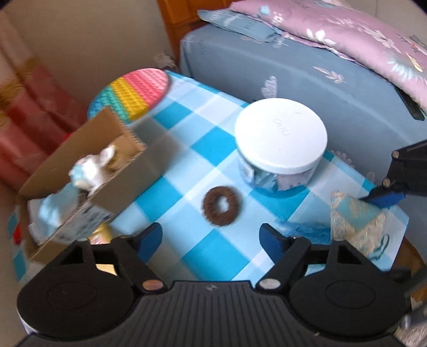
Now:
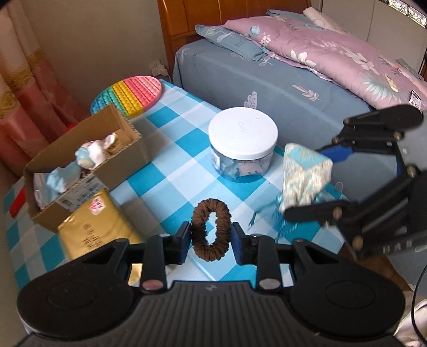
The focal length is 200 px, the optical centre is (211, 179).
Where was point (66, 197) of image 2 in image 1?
[62, 233]
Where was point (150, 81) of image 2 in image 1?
[154, 73]
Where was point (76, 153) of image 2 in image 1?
[70, 173]
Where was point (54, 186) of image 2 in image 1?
[47, 218]
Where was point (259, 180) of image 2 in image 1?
[302, 193]
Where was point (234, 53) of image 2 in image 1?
[245, 36]
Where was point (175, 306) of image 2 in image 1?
on the gripper
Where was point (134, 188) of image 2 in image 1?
[145, 211]
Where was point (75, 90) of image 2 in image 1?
[77, 93]
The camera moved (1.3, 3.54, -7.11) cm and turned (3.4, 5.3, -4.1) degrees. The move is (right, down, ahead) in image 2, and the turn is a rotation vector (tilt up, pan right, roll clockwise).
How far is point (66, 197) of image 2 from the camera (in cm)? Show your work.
Same point in image 1: (62, 233)
Lens distortion: too large to triangulate
Depth by eye ≈ 23.7 cm
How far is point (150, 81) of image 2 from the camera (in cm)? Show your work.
Same point in image 1: (154, 73)
Lens distortion: too large to triangulate
Depth by eye ≈ 47.7 cm
